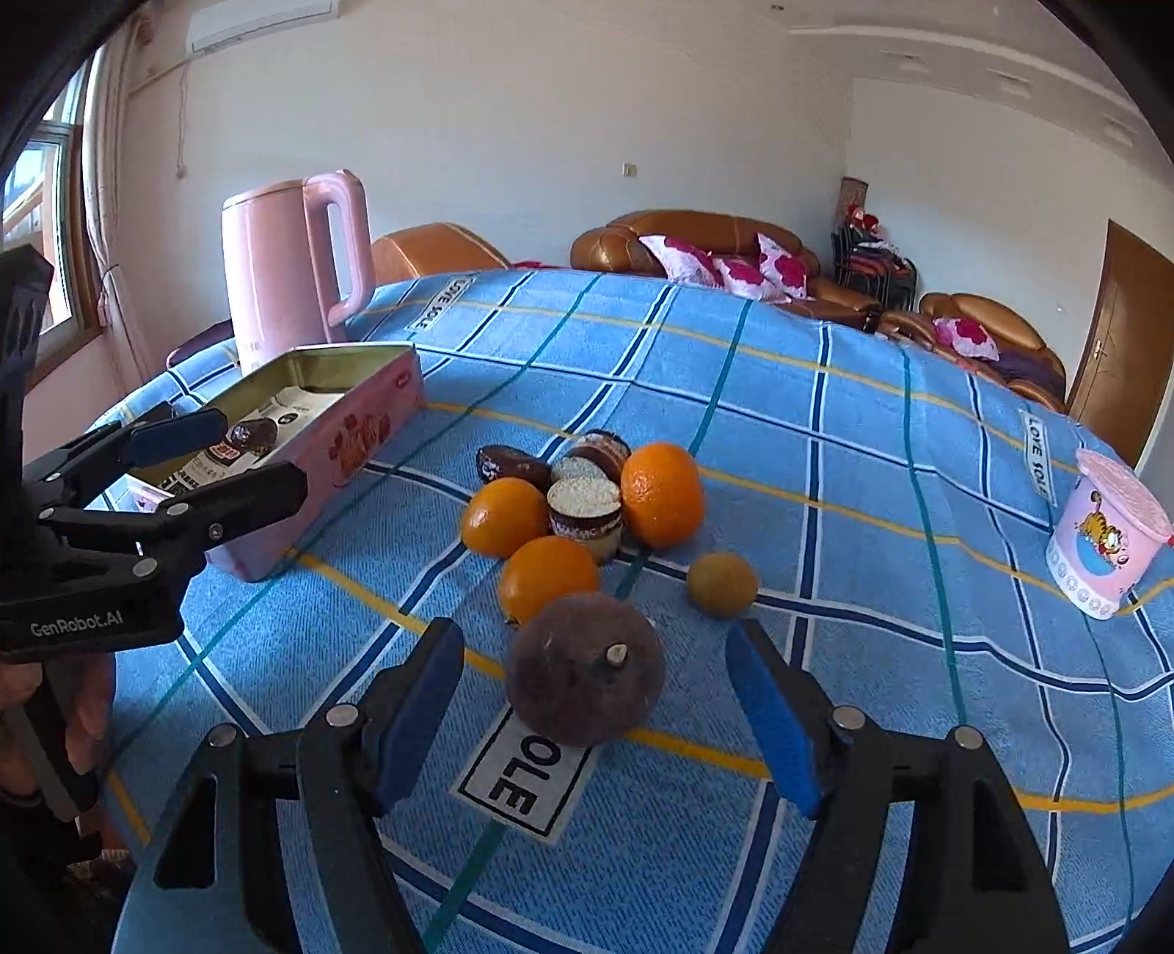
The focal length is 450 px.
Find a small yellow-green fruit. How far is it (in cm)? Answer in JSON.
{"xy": [723, 584], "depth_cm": 16.8}
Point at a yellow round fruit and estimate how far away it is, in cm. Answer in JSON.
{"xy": [507, 511], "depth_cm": 18.9}
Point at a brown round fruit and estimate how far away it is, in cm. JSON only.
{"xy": [585, 667], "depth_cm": 11.3}
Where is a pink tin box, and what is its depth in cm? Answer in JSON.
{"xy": [376, 379], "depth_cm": 25.3}
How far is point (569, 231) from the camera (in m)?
2.258
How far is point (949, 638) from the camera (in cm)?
15.4
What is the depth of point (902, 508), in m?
0.230
